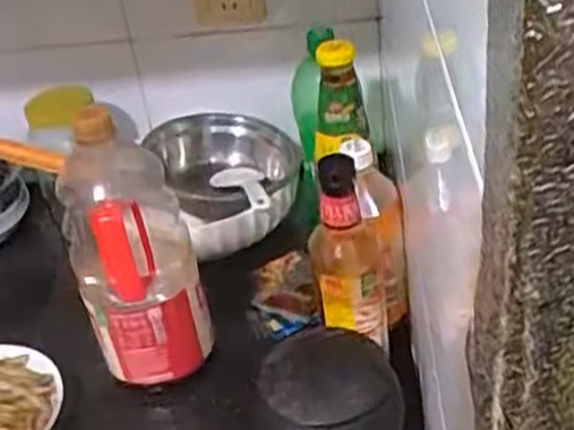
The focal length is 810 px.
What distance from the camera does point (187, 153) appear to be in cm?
101.5

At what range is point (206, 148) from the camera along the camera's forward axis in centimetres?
101.4

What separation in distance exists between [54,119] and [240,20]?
0.262m

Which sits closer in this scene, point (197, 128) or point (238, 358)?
point (238, 358)

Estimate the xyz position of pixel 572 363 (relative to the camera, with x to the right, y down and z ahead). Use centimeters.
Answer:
(8.5, 4.5, 24.1)

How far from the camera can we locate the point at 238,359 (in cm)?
84.5

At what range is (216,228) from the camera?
900 mm

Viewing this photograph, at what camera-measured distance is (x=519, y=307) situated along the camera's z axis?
23.0cm

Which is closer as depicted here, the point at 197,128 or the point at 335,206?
the point at 335,206

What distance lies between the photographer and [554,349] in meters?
0.237

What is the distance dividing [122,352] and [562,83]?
2.207 feet

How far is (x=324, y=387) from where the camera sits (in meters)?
0.659

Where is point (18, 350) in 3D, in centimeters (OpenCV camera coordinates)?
(-28.2, 14.2, 85.8)

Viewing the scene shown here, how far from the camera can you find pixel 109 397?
0.841m

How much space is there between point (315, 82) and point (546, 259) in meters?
0.602

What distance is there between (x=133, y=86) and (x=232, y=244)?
30.0cm

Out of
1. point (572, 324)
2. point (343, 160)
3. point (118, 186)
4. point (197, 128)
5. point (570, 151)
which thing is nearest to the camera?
point (570, 151)

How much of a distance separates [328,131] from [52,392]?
14.81 inches

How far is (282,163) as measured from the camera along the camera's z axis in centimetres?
99.9

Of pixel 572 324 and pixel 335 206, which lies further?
pixel 335 206

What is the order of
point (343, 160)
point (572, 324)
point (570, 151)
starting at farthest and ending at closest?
point (343, 160) > point (572, 324) > point (570, 151)

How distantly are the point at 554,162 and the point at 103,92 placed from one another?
39.60 inches

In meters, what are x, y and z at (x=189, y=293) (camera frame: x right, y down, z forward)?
(-0.090, 0.073, 0.753)
